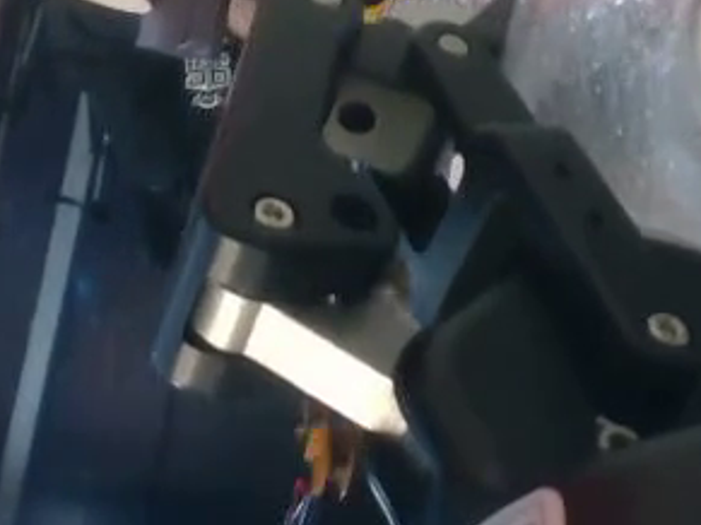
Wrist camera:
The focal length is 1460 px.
Q1. camera to point x=203, y=422 distance pls
A) 3.05 m B) 4.50 m
A1. B)

Q2. Could you work out the distance between point x=1, y=456 and point x=169, y=191?
A) 5.43 m B) 2.67 m
A2. B)

Q3. Compute the depth of point x=169, y=191 in camera coordinates.
A) 3.26 m B) 2.05 m
A3. B)

Q4. Estimate, in the real 3D scene, the distance from point x=193, y=49 to point x=102, y=333.
A) 1.76 m B) 3.16 m
A4. B)

Q5. Camera-to-point x=102, y=333 range?
A) 14.05 m B) 6.56 m C) 4.48 m D) 9.60 m
A5. C)

Q6. Camera-to-point x=97, y=254 range?
A) 4.46 m B) 7.09 m C) 2.81 m
A6. A)

Q7. distance from point x=203, y=422 to point x=22, y=189?
A) 0.88 m B) 1.66 m
A7. A)

Q8. Is point x=193, y=49 more in the foreground than point x=22, y=189?
A) Yes B) No
A8. A)

